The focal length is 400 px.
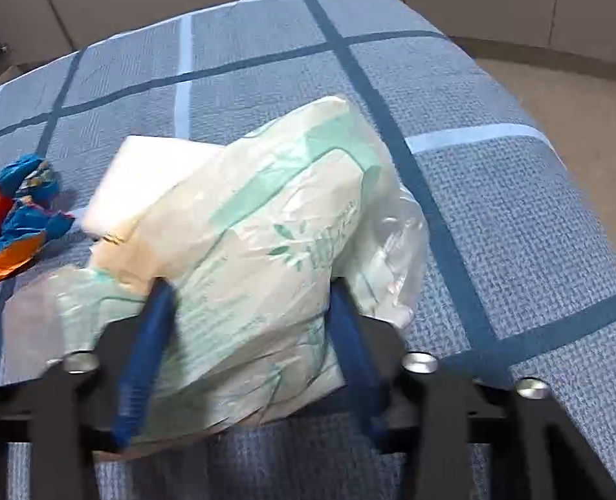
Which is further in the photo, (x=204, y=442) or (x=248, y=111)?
(x=248, y=111)

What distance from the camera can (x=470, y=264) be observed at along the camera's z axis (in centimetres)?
14.7

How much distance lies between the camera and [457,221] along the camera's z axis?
0.158 meters

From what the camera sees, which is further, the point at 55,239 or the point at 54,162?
the point at 54,162

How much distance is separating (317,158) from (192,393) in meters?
0.072

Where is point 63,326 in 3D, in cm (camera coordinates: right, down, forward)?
(-7.0, 2.5, 10.1)

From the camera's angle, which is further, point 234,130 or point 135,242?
point 234,130

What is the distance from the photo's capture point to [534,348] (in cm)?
12.5

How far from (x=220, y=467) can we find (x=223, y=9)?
32.7 cm

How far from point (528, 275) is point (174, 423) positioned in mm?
133

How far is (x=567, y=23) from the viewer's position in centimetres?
77.9

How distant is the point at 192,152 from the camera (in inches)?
6.30

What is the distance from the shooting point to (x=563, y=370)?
118 millimetres

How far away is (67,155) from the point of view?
21.2 centimetres

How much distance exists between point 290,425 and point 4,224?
0.167m

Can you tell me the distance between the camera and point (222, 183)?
10.7cm

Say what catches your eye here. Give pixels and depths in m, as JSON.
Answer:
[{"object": "orange-blue wrapper", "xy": [12, 224], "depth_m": 0.159}, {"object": "table", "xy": [491, 179], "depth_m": 0.166}, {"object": "bag", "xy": [277, 231], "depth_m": 0.101}]

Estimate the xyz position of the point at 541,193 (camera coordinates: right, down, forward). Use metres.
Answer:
(0.108, -0.021, 0.159)
